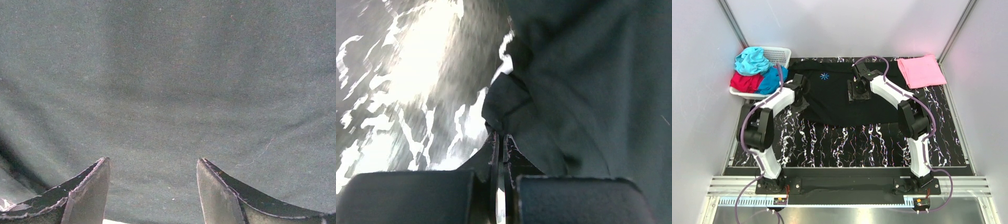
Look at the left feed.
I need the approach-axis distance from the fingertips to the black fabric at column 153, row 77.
6.9 centimetres
